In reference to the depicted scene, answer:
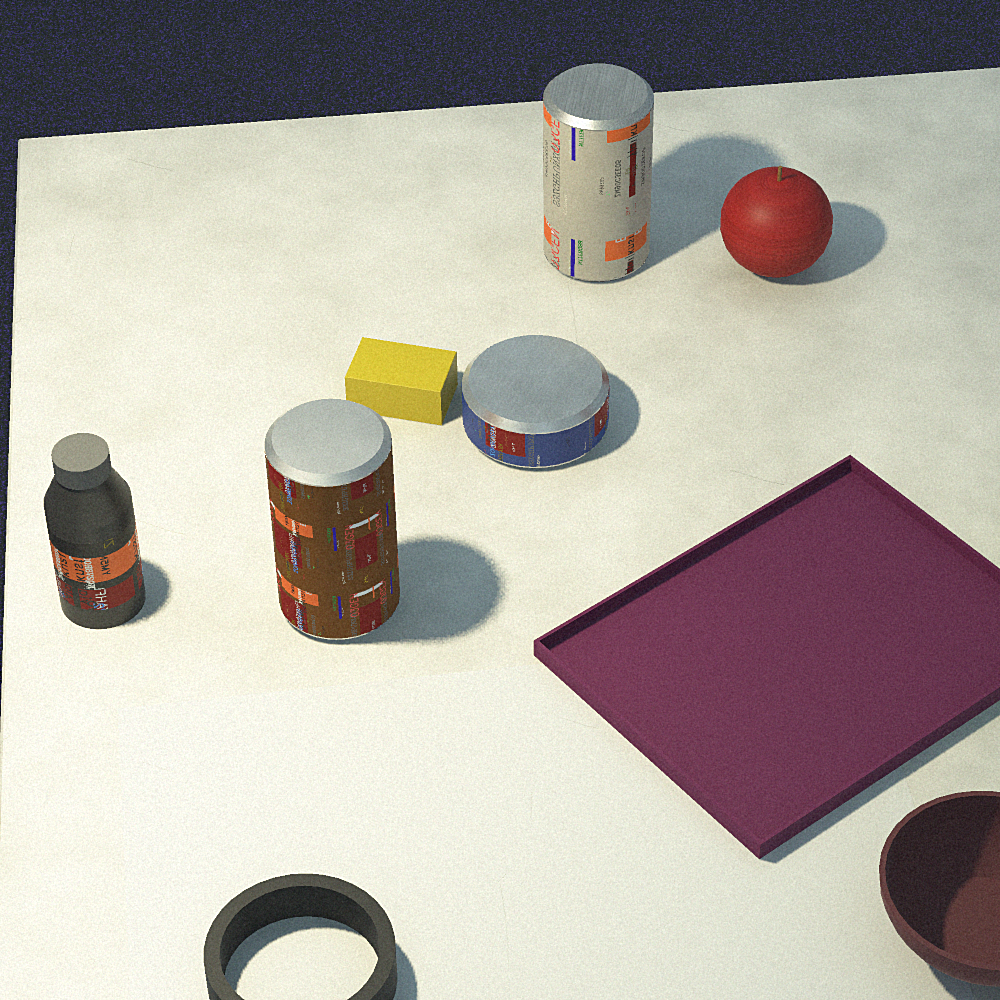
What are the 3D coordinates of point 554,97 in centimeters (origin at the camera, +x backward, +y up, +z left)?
(-166.0, 23.8, -3.2)

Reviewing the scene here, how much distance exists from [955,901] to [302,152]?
71.5 cm

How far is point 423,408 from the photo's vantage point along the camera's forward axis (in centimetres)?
162.7

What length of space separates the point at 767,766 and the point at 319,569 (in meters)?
0.25

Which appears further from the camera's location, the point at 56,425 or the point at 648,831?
the point at 56,425

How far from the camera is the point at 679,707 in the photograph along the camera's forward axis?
1.47m

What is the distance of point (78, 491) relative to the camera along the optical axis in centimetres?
145.9

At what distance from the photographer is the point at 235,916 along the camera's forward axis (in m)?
1.35

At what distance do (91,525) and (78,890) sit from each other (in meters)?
0.20

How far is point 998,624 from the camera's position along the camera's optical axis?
1.51 metres

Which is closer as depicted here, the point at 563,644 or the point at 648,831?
the point at 648,831

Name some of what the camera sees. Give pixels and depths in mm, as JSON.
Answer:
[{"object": "bottle", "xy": [93, 535], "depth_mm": 1470}, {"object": "can", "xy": [597, 172], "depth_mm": 1664}]

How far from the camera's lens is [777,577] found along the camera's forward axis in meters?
1.53

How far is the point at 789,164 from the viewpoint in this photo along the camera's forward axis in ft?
5.94

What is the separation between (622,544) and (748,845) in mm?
226

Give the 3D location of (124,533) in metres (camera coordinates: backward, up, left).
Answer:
(-1.482, -0.018, 0.199)

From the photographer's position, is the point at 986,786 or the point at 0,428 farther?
the point at 0,428

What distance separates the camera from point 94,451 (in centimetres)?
146.0
